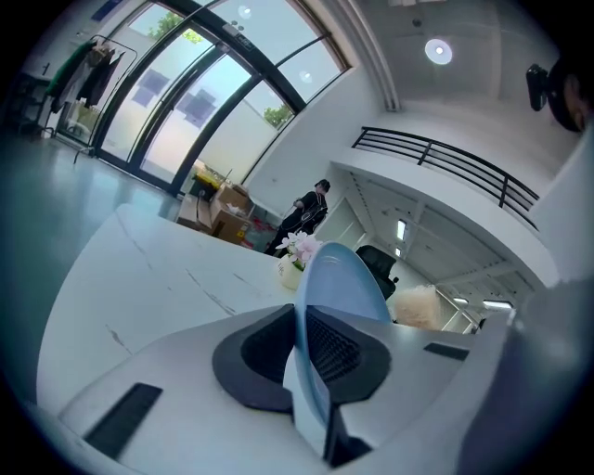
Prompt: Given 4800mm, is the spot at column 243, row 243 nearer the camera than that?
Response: yes

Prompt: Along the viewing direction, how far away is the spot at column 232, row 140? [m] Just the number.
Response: 1.920

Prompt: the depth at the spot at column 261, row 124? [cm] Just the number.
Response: 201.6

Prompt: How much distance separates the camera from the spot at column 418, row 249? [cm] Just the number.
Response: 371.9

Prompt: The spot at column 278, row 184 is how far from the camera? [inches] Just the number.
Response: 98.4

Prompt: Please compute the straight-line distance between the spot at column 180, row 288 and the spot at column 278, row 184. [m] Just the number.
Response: 2.545

